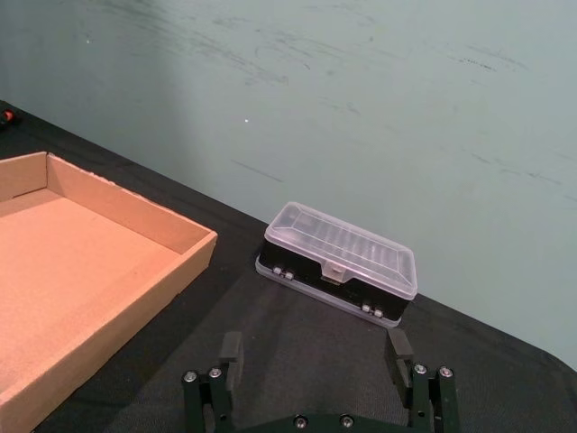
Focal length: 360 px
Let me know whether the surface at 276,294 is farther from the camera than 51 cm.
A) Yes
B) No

B

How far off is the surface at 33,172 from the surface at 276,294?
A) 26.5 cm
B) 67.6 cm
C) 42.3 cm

A

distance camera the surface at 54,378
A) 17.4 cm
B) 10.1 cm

A

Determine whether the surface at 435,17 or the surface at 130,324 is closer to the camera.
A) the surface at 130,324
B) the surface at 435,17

A

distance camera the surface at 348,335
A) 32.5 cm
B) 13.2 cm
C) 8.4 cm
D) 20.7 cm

A

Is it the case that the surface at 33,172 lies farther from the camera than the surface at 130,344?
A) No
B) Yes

B

